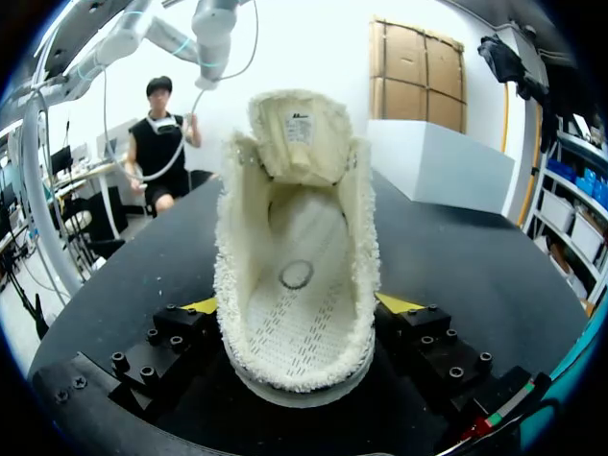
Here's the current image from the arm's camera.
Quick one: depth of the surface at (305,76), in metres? It's about 1.162 metres away.
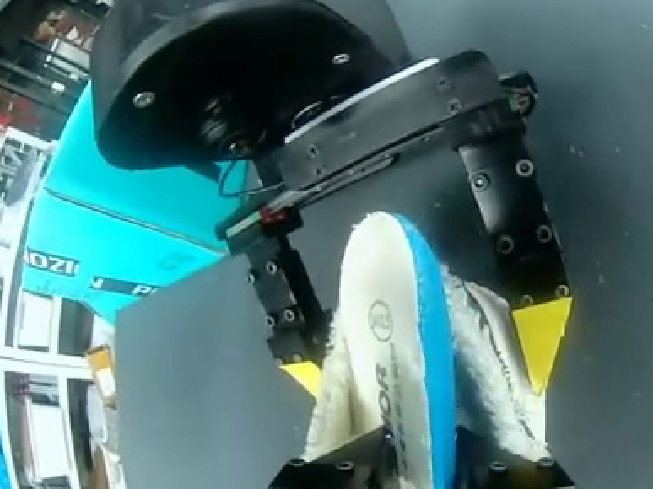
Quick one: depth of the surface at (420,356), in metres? It's about 0.086 metres away.
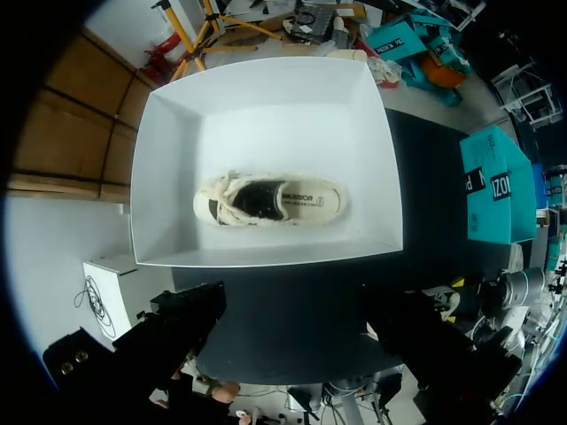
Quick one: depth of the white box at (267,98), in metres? It's about 0.314 metres away.
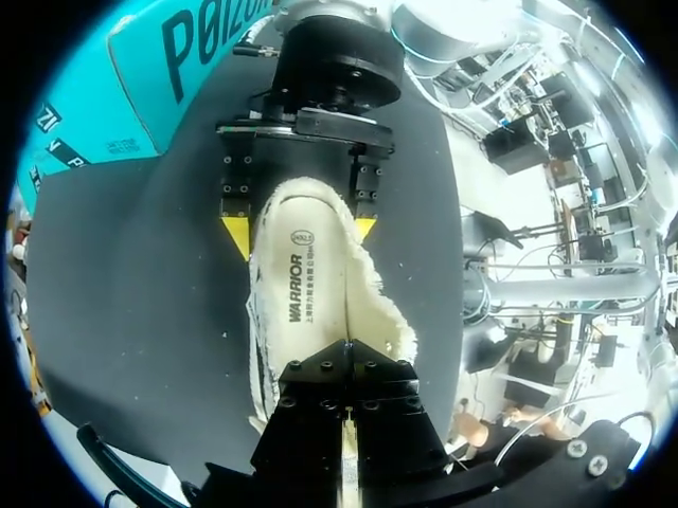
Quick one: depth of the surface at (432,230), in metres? It's about 0.257 metres away.
